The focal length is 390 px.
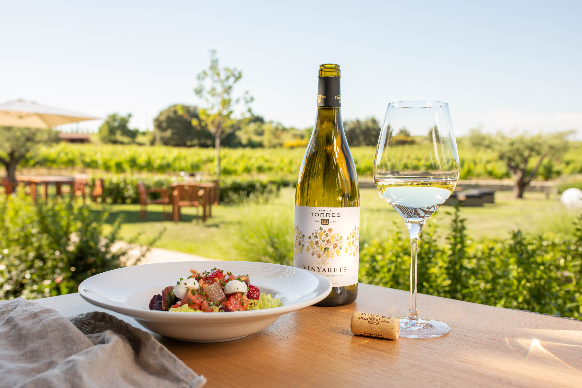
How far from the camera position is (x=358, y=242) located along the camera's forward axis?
102 cm

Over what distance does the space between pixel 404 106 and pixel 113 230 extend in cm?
342

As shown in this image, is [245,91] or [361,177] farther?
[361,177]

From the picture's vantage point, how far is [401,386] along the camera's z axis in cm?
58

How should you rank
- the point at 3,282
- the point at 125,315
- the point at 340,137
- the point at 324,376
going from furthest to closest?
the point at 3,282, the point at 340,137, the point at 125,315, the point at 324,376

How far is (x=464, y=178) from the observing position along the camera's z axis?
18.0 meters

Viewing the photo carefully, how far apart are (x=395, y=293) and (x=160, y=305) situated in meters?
0.73

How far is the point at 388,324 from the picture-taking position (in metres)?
0.77

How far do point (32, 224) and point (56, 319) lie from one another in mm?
3434

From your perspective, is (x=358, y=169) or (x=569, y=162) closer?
(x=358, y=169)

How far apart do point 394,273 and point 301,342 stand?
218cm

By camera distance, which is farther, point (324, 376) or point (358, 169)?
point (358, 169)

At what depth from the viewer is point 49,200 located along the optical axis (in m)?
4.09

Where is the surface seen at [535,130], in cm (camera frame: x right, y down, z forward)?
(1078, -279, 1702)

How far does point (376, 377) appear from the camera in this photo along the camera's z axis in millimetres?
606

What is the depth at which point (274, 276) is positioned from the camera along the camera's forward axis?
3.15ft

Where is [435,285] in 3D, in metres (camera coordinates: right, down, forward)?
(0.97, 0.61, 2.58)

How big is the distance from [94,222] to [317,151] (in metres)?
3.22

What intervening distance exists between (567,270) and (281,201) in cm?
366

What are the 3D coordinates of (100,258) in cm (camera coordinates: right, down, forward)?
(-170, 57, 343)

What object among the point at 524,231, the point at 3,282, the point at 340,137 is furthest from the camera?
the point at 524,231

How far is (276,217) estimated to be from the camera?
484 centimetres

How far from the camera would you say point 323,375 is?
0.61 meters
